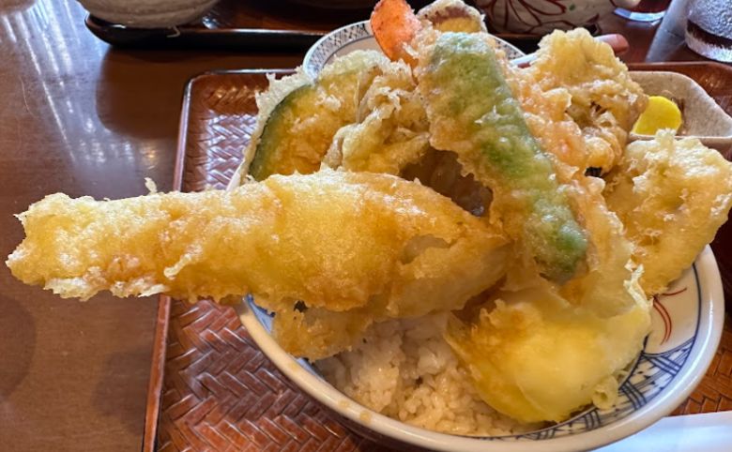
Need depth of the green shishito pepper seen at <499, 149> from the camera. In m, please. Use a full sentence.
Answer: The camera depth at the green shishito pepper seen at <499, 149> is 0.276 metres.
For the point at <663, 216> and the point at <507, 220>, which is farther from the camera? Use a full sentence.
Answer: As for the point at <663, 216> and the point at <507, 220>, the farther away is the point at <663, 216>.
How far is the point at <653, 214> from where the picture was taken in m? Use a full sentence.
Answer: From the viewpoint of this photo, the point at <653, 214> is 0.323 metres away.
